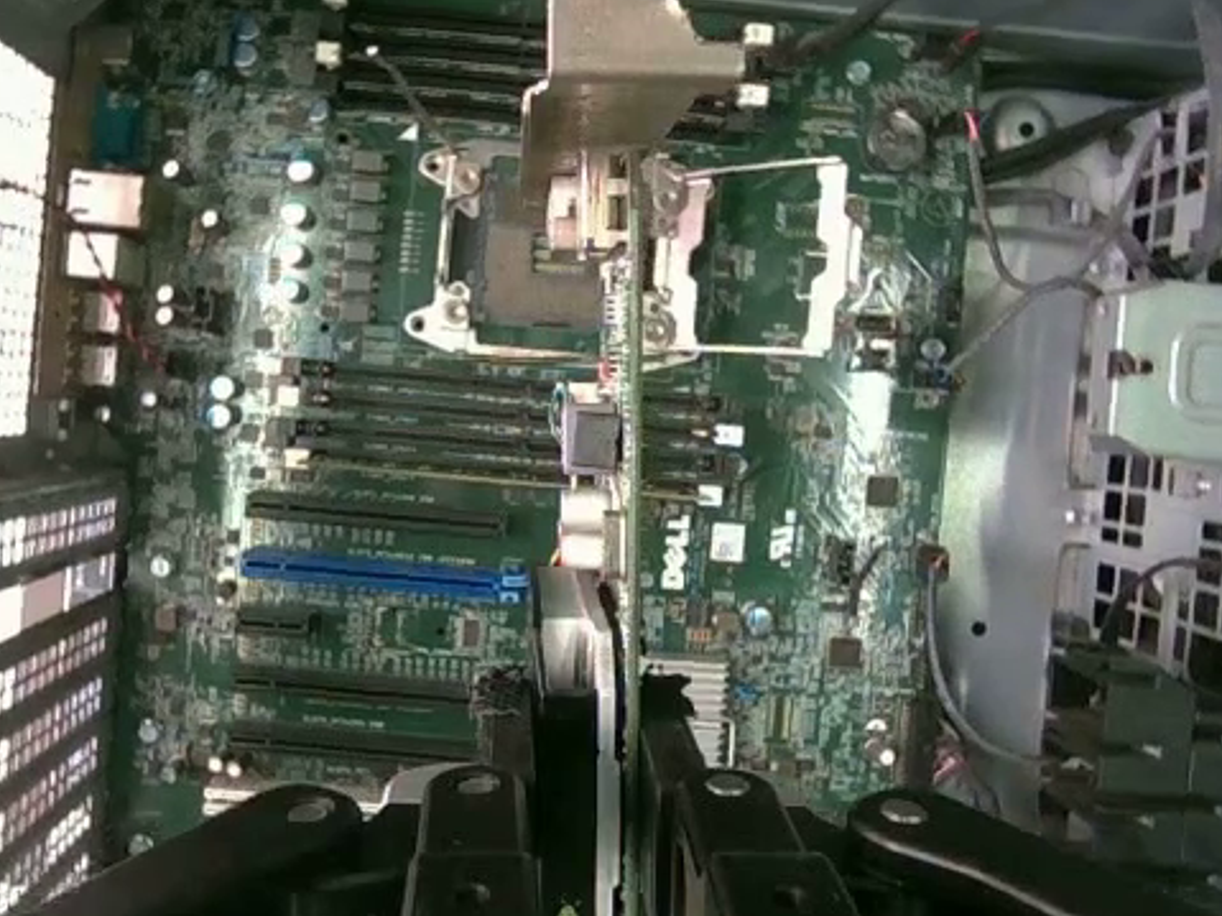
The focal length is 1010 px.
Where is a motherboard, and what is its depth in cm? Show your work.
Pixel: (358, 345)
Opposite edges: (98, 403), (942, 447)
Apparent span = √((942 − 98)² + (447 − 403)²) = 845 px
Actual span ≈ 29.5 cm
Distance = focal length × actual span / apparent span = 1010 × 29.5 / 845 = 35.3 cm
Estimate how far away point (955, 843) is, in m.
0.096
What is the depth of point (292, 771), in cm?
35.3
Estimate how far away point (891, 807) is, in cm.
10.4
